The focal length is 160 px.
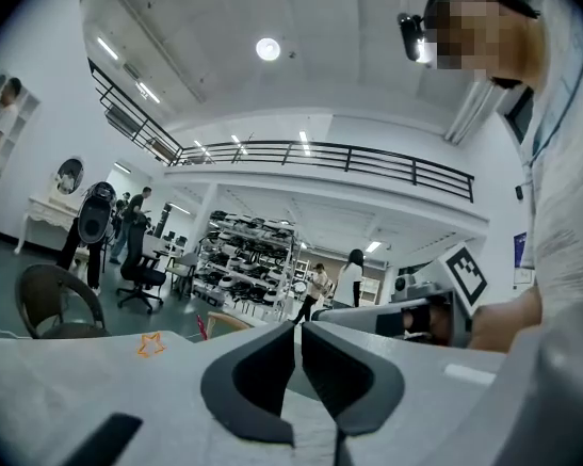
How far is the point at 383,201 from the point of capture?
7.738 ft

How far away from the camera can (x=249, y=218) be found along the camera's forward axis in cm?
302.6

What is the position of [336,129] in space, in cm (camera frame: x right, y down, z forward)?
(104.3, -250.2, 344.5)

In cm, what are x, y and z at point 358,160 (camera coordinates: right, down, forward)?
(131.4, -145.9, 291.7)

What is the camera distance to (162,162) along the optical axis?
4135mm

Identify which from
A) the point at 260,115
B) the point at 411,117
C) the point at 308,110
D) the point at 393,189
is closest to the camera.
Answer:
the point at 393,189

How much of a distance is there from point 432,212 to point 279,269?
2.765m

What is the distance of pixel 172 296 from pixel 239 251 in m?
1.430

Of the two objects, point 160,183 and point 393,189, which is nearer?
point 393,189

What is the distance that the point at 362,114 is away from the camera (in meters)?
3.276

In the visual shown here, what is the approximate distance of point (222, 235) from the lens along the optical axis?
3048 millimetres

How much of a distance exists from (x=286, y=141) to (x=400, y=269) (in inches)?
245.54

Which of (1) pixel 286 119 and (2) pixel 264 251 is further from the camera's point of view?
(1) pixel 286 119

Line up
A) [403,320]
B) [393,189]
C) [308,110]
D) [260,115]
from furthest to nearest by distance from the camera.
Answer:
[260,115]
[308,110]
[393,189]
[403,320]

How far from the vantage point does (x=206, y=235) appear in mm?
3162

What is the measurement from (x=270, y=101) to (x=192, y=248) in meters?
4.359

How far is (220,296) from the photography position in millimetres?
2859

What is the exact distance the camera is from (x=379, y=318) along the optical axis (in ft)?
0.366

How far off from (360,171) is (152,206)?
6343mm

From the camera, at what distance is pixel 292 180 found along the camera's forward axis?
2843mm

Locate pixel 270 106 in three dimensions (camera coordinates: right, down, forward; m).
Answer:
(-0.627, -3.570, 3.904)

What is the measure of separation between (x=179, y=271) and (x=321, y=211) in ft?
10.626

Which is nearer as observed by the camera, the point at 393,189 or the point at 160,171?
the point at 393,189
